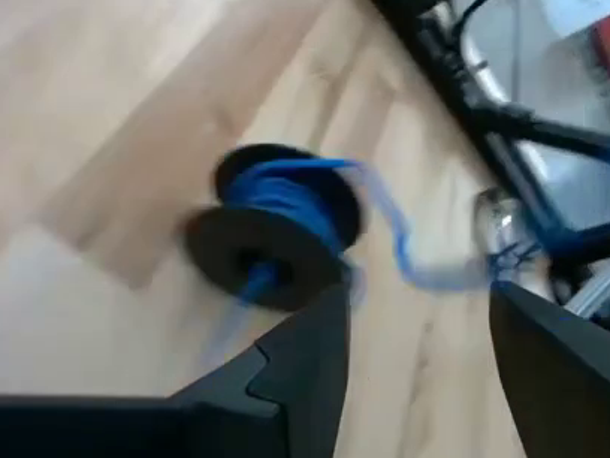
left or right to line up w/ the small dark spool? To reach the small dark spool, the hand has to go left.
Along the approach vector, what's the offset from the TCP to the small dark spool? The fingertips would draw level with the small dark spool after a forward move of 8 cm.
